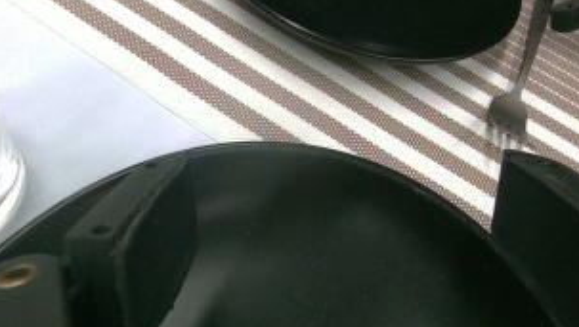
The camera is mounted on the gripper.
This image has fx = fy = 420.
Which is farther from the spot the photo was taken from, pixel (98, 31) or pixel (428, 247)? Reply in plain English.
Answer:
That would be pixel (98, 31).
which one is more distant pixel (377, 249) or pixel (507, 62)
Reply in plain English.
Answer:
Pixel (507, 62) is more distant.
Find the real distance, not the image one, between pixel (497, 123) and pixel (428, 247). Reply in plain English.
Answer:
Best guess: 115 millimetres.
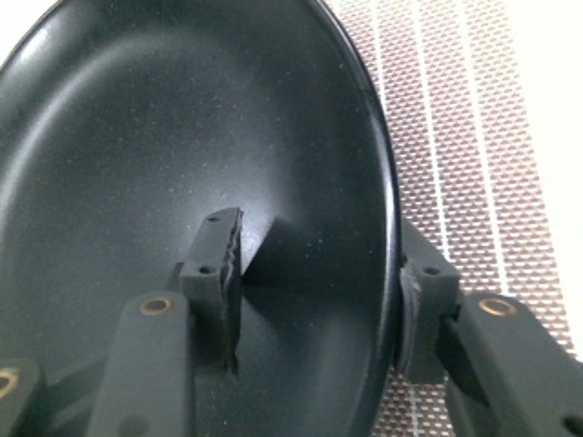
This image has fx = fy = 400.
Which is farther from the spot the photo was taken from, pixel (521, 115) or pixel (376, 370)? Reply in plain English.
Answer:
That would be pixel (521, 115).
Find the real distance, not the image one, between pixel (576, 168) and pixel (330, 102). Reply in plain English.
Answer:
Best guess: 66 millimetres.
